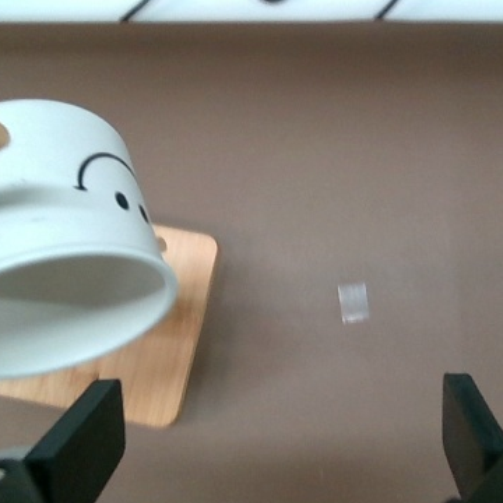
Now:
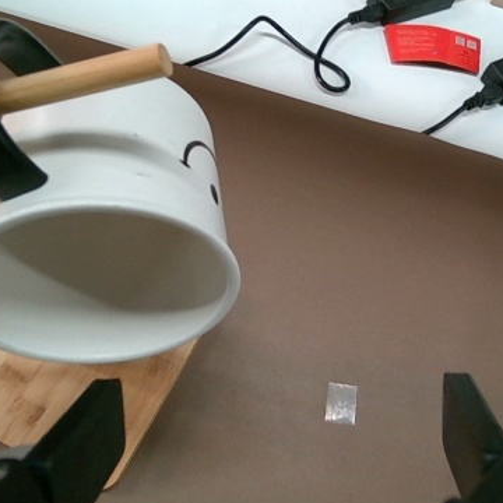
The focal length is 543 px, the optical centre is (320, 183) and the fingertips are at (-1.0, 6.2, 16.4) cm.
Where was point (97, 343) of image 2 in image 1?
[81, 344]
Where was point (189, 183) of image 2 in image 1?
[88, 207]
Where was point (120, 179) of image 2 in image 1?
[17, 233]
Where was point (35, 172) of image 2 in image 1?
out of view
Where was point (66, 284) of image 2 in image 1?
[41, 301]
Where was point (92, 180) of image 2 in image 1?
out of view
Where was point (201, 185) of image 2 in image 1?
[103, 202]
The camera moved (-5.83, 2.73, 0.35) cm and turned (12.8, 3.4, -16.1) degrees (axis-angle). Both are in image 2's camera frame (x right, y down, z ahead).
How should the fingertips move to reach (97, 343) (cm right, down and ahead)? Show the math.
In image 1: (81, 344)
Lens distortion: small
Without the rotation = (81, 344) rotated by (-12.8, -3.4, 16.1) degrees = (-39, 404)
Parallax in x = -39 - 97 = -136 px
Pixels from centre = -39 - 320 = -359 px
Depth = (focal length * move right - pixels from centre * move ahead) / parallax = (543 * (-5.83) - (-359) * 0.35) / (-136) = (-3165.69 - (-125.65)) / (-136) = -3040.04 / (-136) = 22.4 cm
Right of the camera = (x - centre x) * depth / focal length = (97 - 320) * 22.4 / 543 = -9.2 cm
Down from the camera = (y - centre y) * depth / focal length = (343 - 183) * 22.4 / 543 = 6.6 cm
Offset = (right, down, depth) - fingertips = (-9.2, 6.6, 22.4) - (-1.0, 6.2, 16.4) = (-8.2, 0.4, 6.0) cm
Would the fingertips close on that exact spot? no
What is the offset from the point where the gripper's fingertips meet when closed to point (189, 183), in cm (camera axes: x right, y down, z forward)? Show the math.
In image 1: (88, 207)
Lens distortion: small
Without the rotation = (88, 207) rotated by (-12.8, -3.4, 16.1) degrees = (29, 258)
Parallax in x = 29 - 189 = -160 px
Pixels from centre = 29 - 320 = -291 px
Depth = (focal length * move right - pixels from centre * move ahead) / parallax = (543 * (-5.83) - (-291) * 0.35) / (-160) = (-3165.69 - (-101.85)) / (-160) = -3063.84 / (-160) = 19.1 cm
Right of the camera = (x - centre x) * depth / focal length = (189 - 320) * 19.1 / 543 = -4.6 cm
Down from the camera = (y - centre y) * depth / focal length = (183 - 183) * 19.1 / 543 = 0.0 cm
Offset = (right, down, depth) - fingertips = (-4.6, 0.0, 19.1) - (-1.0, 6.2, 16.4) = (-3.6, -6.2, 2.7) cm
Would the fingertips close on that exact spot? no
